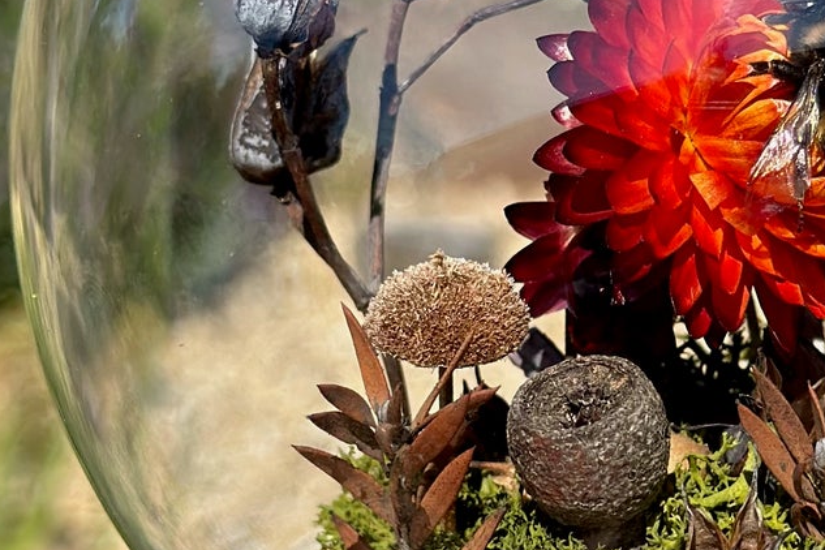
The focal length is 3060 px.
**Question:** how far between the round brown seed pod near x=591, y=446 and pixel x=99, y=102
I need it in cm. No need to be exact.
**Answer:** 5 cm.

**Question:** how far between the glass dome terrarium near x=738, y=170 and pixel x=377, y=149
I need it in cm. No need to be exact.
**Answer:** 4 cm.

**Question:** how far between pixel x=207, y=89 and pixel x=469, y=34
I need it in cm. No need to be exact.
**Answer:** 2 cm.

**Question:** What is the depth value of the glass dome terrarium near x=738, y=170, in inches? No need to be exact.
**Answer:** 10 in.

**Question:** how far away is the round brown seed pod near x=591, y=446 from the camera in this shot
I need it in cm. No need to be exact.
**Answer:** 25 cm.

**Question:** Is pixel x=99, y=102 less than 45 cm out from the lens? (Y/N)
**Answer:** Y.

